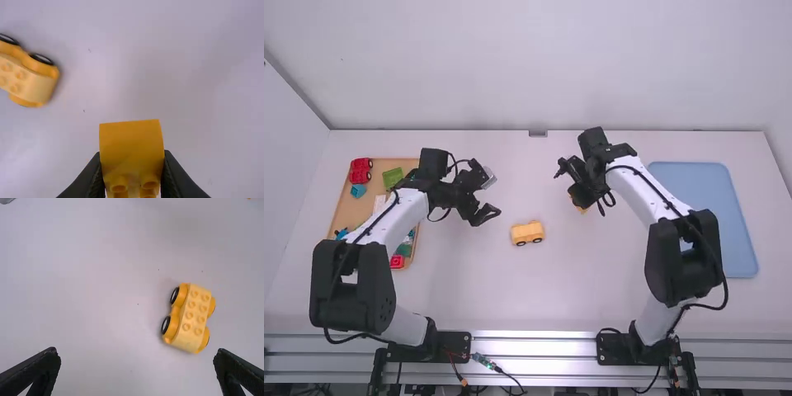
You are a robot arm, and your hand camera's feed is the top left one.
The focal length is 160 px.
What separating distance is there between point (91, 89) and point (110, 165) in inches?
5.54

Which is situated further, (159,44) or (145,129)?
(159,44)

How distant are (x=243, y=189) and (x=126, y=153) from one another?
0.238 metres

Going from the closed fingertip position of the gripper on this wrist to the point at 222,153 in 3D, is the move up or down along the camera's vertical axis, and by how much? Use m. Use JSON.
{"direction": "down", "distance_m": 0.036}

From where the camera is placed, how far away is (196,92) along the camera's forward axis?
0.661ft

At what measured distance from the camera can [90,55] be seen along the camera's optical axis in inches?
7.74

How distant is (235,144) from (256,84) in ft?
0.264

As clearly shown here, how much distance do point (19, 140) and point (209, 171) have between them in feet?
0.877

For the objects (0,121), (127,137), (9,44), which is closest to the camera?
(127,137)

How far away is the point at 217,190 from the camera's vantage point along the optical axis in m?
0.228

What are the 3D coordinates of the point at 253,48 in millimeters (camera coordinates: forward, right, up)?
(189, 142, 62)

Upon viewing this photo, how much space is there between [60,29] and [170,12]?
0.430 ft

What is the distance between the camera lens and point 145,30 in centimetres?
18.9

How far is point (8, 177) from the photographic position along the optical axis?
0.236m

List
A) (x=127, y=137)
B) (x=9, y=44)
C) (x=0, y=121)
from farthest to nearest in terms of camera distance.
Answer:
(x=0, y=121) → (x=9, y=44) → (x=127, y=137)

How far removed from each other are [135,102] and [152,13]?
0.353ft

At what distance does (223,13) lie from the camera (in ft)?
0.599

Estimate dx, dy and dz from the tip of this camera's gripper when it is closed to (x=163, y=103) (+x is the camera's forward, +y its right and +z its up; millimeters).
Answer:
(111, 39, 31)

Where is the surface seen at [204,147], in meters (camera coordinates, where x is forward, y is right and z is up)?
(0.215, 0.097, -0.062)

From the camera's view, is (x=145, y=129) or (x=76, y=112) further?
(x=76, y=112)

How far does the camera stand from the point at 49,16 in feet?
0.622

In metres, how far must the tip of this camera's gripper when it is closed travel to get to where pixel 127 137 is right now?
0.022

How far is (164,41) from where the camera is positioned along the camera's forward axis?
0.191m

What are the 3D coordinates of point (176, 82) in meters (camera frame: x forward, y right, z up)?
(0.200, 0.054, 0.022)

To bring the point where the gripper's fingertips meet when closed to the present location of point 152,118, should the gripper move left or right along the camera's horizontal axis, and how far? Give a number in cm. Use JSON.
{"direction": "right", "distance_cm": 2.5}

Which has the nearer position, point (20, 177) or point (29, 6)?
point (29, 6)

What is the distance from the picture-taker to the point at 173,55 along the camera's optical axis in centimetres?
19.4
